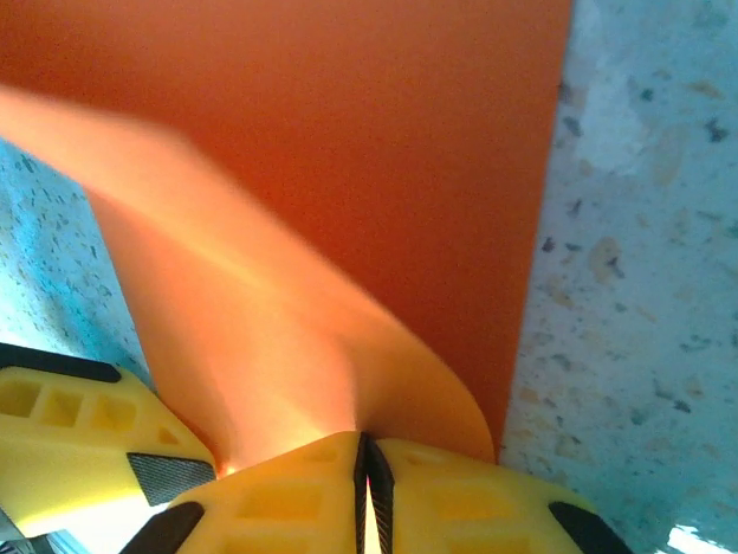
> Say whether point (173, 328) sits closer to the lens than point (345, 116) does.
nope
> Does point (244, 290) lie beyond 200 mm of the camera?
nope
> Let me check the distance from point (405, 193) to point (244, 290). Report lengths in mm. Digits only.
42
